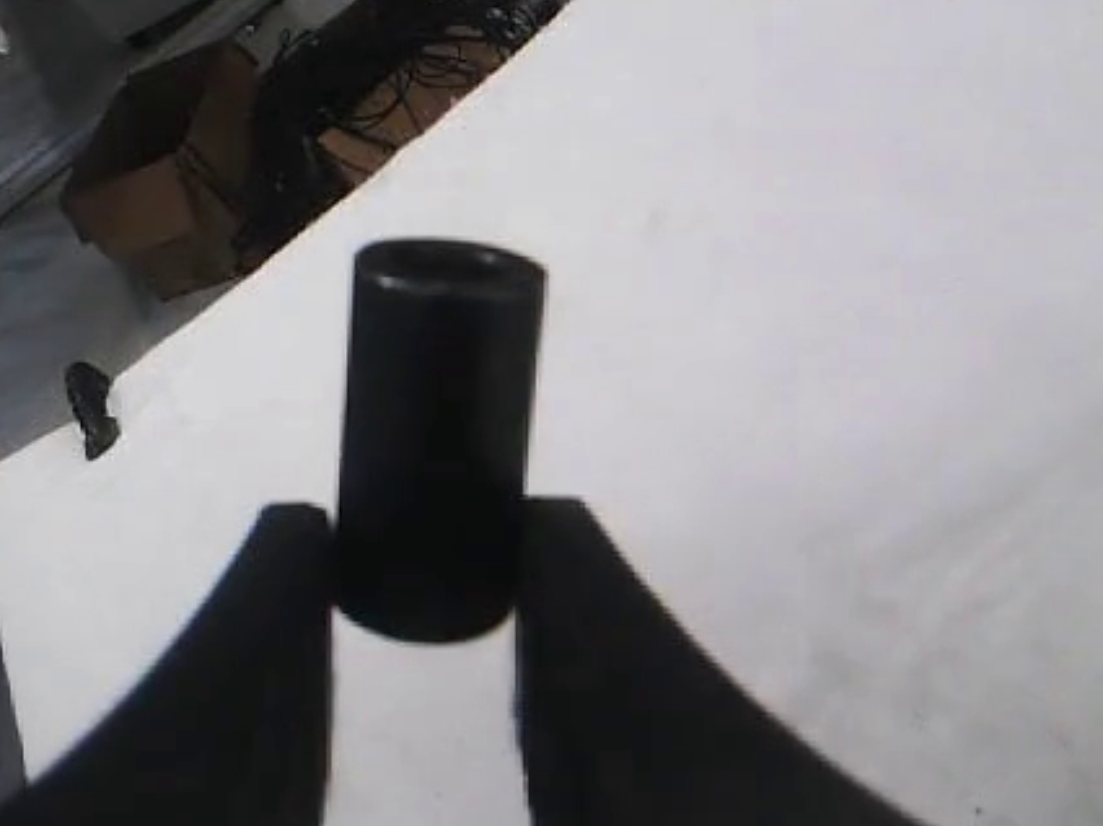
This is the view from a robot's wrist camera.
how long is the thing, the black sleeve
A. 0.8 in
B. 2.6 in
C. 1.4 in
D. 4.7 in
C
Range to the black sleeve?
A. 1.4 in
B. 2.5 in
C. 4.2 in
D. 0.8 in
C
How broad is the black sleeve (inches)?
0.6 in.
